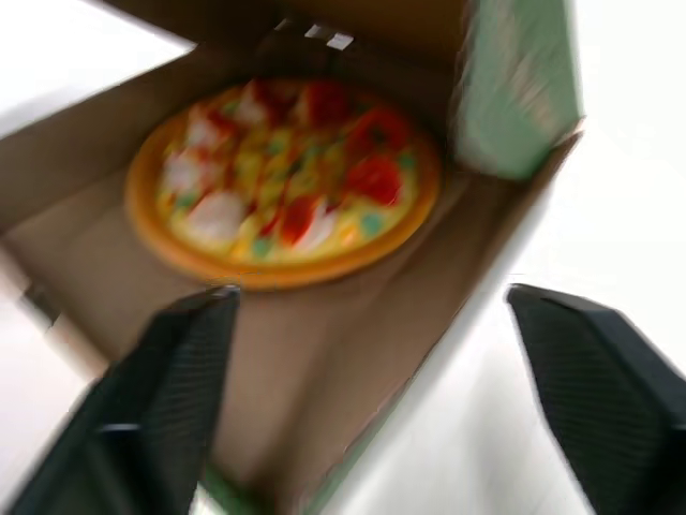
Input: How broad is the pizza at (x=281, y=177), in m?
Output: 0.168 m
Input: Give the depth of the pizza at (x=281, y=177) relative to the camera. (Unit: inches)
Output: 8.8 in
